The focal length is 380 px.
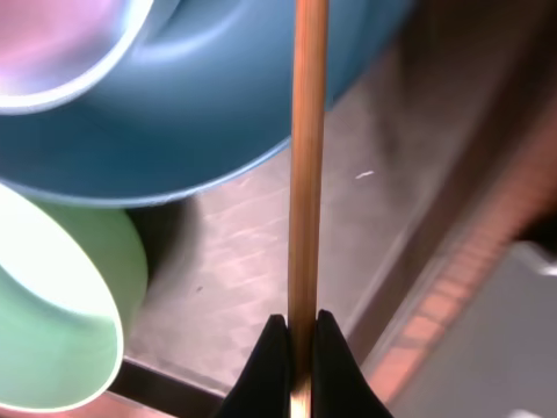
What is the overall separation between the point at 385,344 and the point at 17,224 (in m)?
0.19

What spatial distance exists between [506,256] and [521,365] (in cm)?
4.3

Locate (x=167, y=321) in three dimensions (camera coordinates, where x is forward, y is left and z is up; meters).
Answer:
(0.200, 0.058, -0.059)

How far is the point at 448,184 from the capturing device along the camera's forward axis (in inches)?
5.72

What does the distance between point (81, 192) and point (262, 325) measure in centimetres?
11.2

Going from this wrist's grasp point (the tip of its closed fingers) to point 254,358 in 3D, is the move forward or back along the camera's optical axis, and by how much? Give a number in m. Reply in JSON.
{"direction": "back", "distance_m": 0.020}

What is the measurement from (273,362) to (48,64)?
0.429ft

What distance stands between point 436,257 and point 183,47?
0.13 m

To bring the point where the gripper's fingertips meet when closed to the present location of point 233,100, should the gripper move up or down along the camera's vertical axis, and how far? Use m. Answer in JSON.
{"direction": "up", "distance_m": 0.071}

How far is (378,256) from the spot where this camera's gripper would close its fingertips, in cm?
8.1

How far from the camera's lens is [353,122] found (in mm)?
143

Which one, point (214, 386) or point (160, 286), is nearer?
point (160, 286)

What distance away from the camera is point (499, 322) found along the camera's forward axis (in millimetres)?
147

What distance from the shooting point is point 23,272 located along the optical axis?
20.2 cm

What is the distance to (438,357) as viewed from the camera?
17.5 cm

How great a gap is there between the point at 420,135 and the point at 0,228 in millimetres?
202

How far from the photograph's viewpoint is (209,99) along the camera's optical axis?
0.438 ft

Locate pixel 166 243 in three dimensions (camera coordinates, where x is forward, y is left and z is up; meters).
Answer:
(0.180, 0.053, -0.016)

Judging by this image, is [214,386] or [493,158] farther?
[214,386]

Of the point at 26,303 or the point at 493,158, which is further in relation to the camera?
the point at 26,303

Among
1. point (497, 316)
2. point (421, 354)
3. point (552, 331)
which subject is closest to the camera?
point (552, 331)

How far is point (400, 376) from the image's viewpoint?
0.19 meters

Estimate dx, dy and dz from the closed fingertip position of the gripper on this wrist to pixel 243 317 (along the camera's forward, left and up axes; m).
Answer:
(0.095, 0.021, -0.020)

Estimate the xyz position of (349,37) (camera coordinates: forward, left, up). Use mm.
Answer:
(126, -24, 58)

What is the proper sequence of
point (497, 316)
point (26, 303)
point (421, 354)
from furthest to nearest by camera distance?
1. point (26, 303)
2. point (421, 354)
3. point (497, 316)

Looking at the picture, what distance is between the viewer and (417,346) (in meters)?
0.18

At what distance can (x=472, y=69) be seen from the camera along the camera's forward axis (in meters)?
0.13
